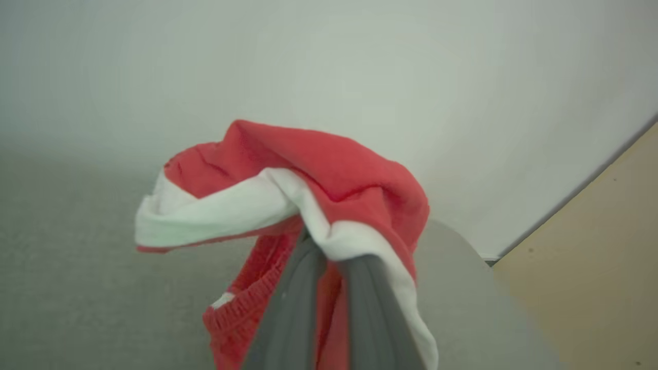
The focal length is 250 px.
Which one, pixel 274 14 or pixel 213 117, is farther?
pixel 213 117

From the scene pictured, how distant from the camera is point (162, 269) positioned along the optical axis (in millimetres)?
225

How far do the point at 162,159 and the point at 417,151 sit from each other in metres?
0.535

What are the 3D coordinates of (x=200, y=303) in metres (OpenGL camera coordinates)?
(-0.114, -0.095, -0.217)

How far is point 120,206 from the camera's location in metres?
0.257

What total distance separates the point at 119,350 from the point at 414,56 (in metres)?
0.566

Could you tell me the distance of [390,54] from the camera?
17.75 inches

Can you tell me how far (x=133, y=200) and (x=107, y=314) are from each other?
0.140 meters

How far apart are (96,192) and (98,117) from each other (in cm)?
19.1

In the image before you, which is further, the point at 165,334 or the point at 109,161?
the point at 109,161

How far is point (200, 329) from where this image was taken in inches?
7.93

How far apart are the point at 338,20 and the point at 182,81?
265mm

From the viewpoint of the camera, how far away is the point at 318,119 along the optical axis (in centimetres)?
48.5

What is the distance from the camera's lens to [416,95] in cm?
50.6

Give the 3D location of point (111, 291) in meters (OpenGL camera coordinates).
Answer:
(-0.172, -0.074, -0.189)

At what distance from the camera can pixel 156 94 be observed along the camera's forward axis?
375 mm

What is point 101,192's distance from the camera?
26.0 centimetres

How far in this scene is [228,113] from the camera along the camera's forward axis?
427mm

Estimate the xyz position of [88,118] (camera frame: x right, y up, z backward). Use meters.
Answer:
(-0.368, 0.120, -0.361)

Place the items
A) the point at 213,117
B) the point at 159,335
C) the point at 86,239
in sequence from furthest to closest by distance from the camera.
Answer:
the point at 213,117
the point at 86,239
the point at 159,335

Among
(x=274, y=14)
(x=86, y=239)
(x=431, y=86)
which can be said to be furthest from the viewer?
(x=431, y=86)

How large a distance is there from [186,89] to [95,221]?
0.248 m

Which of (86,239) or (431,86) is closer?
(86,239)
